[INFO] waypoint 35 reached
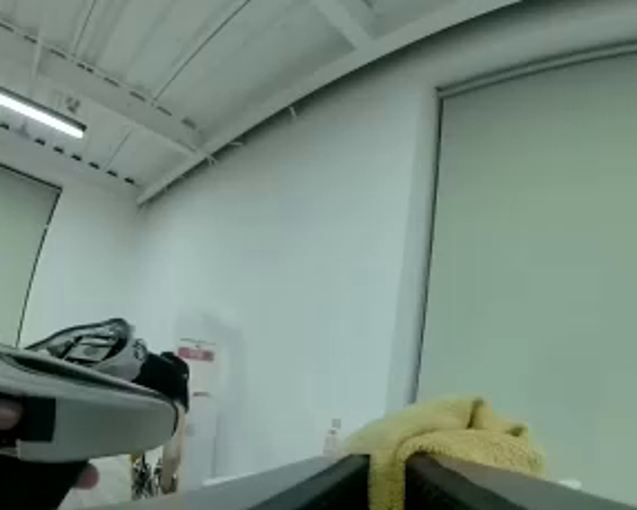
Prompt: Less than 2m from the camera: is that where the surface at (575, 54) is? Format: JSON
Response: {"result": true}

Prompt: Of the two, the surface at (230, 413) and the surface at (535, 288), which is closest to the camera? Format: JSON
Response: {"result": "surface at (535, 288)"}

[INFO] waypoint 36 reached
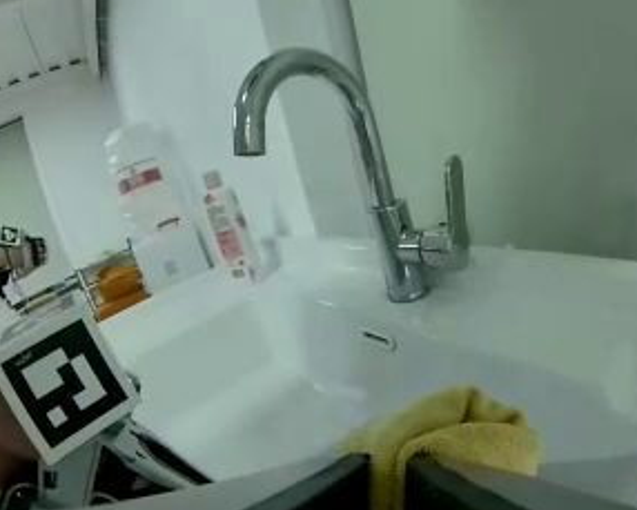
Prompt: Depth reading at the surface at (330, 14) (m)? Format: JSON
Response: {"result_m": 0.55}

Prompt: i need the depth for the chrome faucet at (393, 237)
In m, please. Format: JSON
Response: {"result_m": 0.34}

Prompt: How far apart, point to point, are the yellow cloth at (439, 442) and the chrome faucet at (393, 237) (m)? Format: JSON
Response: {"result_m": 0.26}

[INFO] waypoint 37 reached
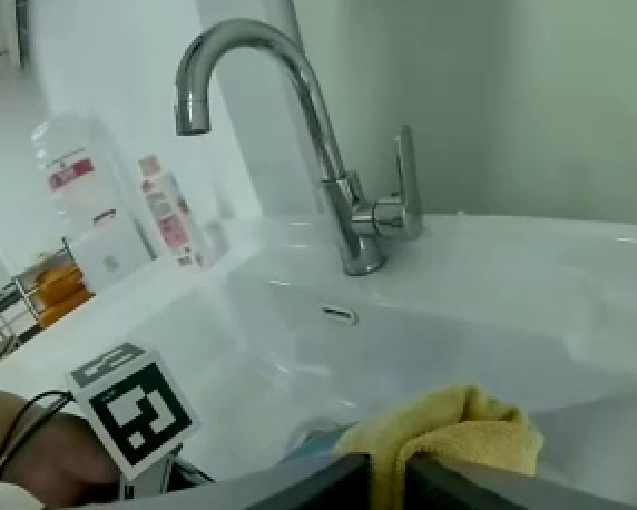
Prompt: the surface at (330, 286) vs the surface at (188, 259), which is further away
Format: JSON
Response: {"result": "surface at (188, 259)"}

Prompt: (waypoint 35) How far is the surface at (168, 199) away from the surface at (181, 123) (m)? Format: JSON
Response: {"result_m": 1.16}

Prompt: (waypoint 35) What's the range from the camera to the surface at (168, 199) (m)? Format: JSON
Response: {"result_m": 3.88}

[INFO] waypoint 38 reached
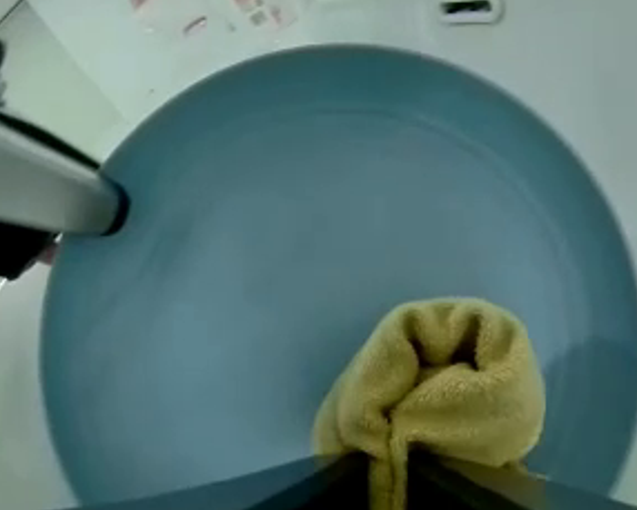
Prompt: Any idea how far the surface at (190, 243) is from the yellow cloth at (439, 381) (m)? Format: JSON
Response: {"result_m": 0.12}

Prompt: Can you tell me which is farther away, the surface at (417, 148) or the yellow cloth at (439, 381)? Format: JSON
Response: {"result": "surface at (417, 148)"}

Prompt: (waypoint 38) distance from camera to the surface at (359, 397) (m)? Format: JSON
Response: {"result_m": 0.10}

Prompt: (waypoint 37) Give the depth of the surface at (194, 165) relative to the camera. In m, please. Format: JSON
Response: {"result_m": 0.72}

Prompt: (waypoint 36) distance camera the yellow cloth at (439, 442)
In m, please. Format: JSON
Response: {"result_m": 0.10}

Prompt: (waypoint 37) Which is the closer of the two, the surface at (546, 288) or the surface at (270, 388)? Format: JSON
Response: {"result": "surface at (546, 288)"}

